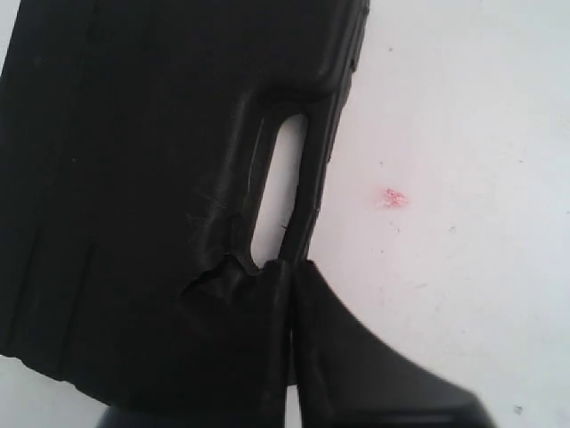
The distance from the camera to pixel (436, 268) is 25.4 cm.
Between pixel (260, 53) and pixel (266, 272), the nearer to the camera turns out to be pixel (266, 272).
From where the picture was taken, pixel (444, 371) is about 24.7 cm away.
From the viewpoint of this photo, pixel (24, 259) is 25.9 cm away.
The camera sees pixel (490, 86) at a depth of 25.6 cm.
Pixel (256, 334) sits 7.8 cm from the camera.
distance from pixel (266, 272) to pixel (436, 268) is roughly 17.4 cm
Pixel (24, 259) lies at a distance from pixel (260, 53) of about 18.1 cm.
